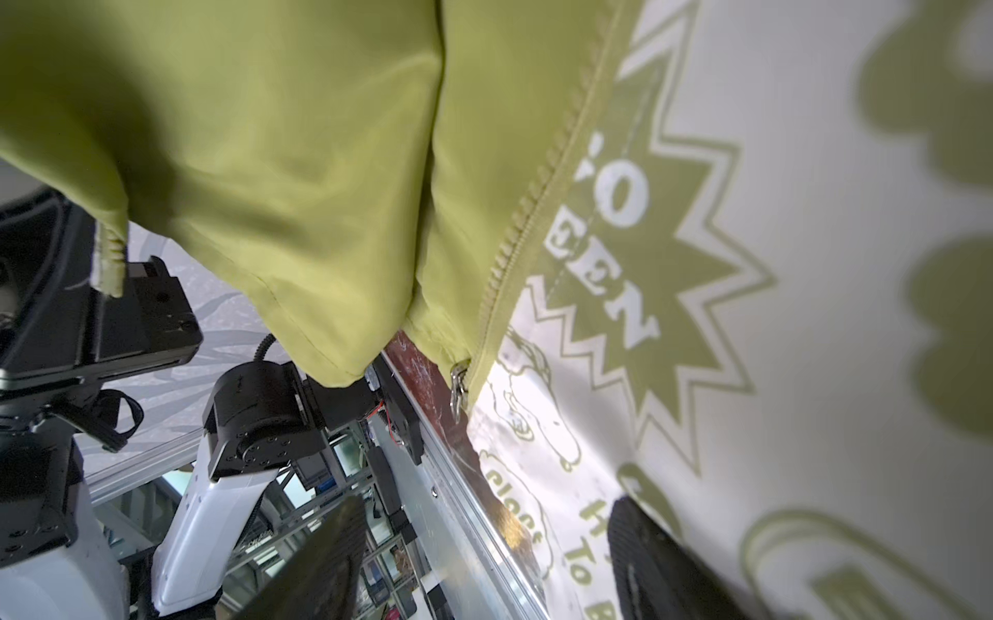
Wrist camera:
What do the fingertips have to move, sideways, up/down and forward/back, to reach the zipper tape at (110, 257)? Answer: 13.7 centimetres to the left; 4.7 centimetres up; 6.4 centimetres forward
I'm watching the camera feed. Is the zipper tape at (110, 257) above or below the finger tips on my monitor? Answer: above
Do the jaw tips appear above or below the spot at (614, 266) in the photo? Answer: below
